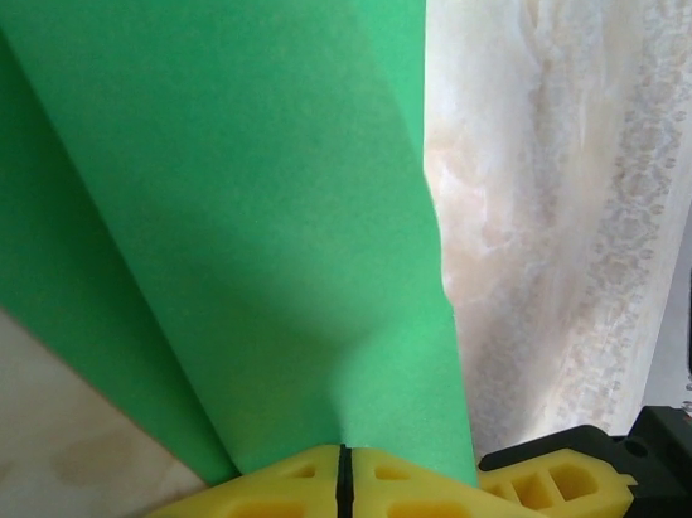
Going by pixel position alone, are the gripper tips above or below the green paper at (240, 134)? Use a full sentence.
The gripper tips appear below the green paper at (240, 134) in the frame.
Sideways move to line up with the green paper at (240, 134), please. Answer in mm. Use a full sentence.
The horizontal offset in the image from the tool tip to the green paper at (240, 134) is 14 millimeters left.
